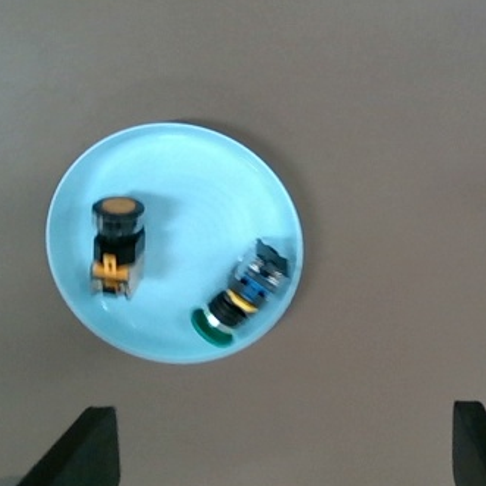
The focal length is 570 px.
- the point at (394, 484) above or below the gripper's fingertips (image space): below
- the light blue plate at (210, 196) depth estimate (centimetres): 42.5
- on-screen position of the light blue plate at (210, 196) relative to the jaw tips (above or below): above
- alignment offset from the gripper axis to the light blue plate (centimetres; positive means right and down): [-7.5, -4.3]
